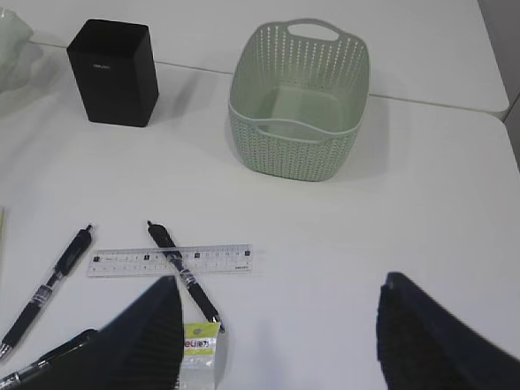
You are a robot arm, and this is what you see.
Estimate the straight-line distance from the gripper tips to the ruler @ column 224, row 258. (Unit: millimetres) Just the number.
329
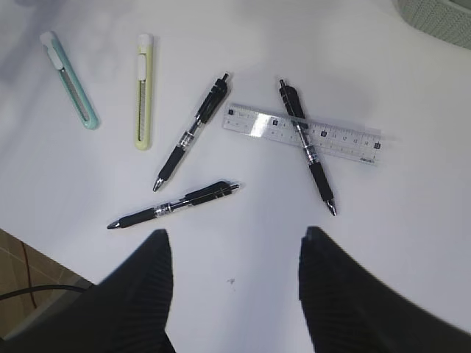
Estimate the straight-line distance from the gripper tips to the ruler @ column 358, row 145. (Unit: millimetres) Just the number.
271
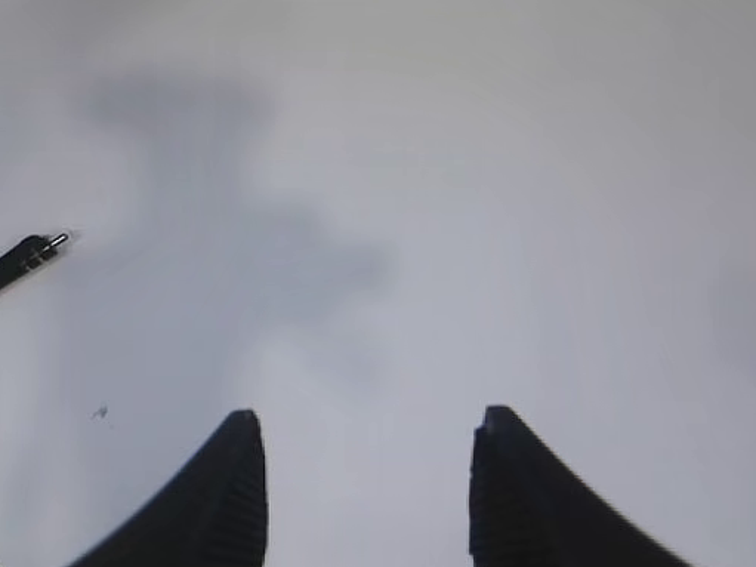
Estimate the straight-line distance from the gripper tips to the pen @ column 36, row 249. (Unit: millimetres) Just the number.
321
